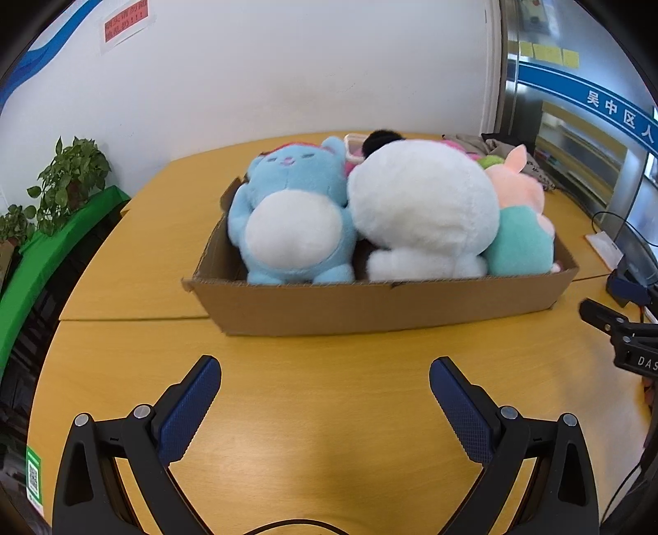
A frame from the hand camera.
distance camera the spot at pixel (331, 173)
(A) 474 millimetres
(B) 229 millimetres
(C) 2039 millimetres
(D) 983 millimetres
(B) 229 millimetres
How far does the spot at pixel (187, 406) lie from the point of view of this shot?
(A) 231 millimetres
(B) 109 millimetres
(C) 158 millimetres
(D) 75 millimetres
(D) 75 millimetres
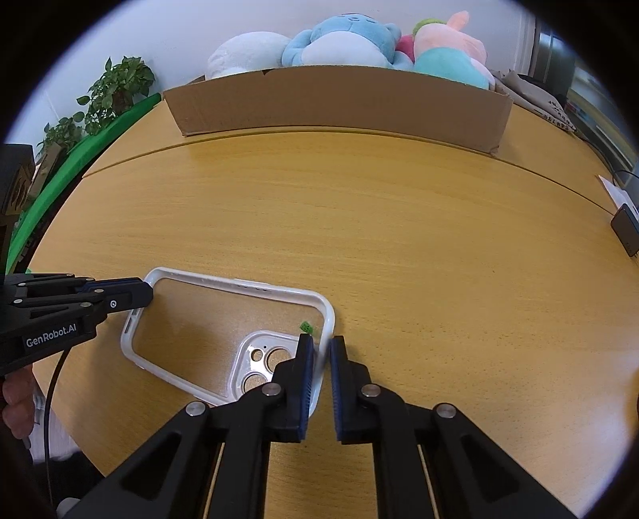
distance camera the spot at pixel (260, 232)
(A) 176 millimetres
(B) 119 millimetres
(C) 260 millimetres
(A) 176 millimetres
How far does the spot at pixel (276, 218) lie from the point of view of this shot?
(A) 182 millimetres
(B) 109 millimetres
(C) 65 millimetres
(A) 182 millimetres
